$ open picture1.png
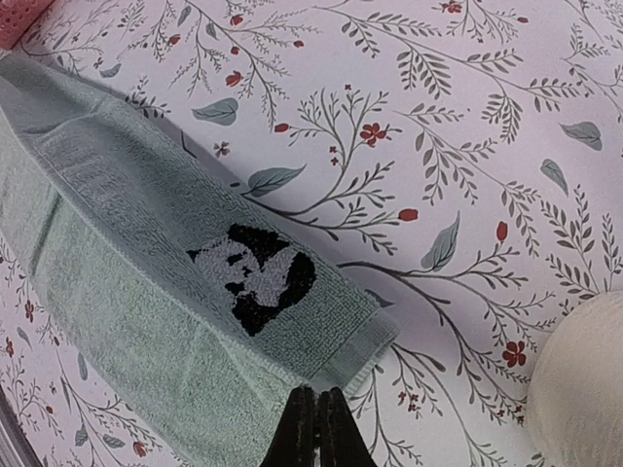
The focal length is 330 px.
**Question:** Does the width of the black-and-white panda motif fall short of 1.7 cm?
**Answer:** No.

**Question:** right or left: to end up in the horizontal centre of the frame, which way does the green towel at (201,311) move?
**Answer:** Right.

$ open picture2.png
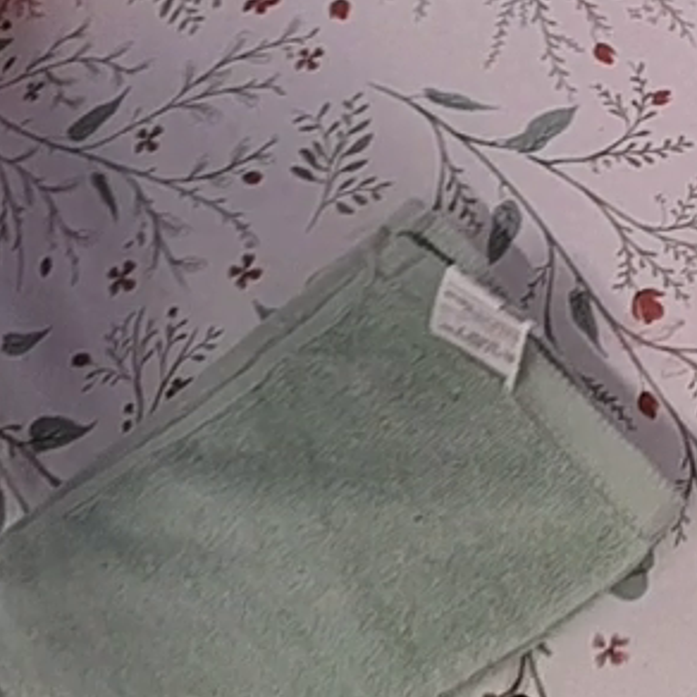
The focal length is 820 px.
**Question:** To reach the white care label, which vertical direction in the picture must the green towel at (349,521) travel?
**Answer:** Up.

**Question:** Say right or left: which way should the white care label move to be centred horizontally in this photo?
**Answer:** Left.

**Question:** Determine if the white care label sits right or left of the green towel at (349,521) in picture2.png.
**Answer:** Right.

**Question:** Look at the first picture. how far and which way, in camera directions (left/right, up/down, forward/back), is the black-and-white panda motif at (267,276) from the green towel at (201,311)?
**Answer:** Right: 3.0 cm; up: 1.6 cm; forward: 1.2 cm.

